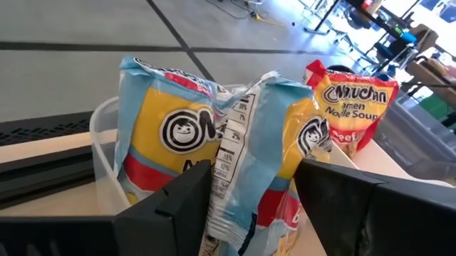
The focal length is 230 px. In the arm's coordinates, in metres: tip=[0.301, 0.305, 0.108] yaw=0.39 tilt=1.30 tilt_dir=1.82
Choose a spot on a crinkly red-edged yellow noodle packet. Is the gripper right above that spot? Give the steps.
Crinkly red-edged yellow noodle packet: at (355, 97)
Spot straight below the gripper: (251, 170)
Offset right in the picture ≈ 0.130 m
Offset up in the picture ≈ 0.146 m
Picture right, in the arm's axes = (cos(yaw), sin(yaw)) = (cos(0.39), sin(0.39)) = (0.925, 0.380)
Picture up, in the arm's axes = (-sin(yaw), cos(yaw)) = (-0.380, 0.925)
Move = offset right × picture right + offset up × picture up = 0.130 × (0.925, 0.380) + 0.146 × (-0.380, 0.925) = (0.065, 0.184) m
Target = tip + move = (0.301, 0.305) + (0.065, 0.184) = (0.366, 0.489) m
Distance to move = √(0.065² + 0.184²) = 0.195 m
Lined up (within 0.02 m)? 0.195 ≥ 0.02, so no
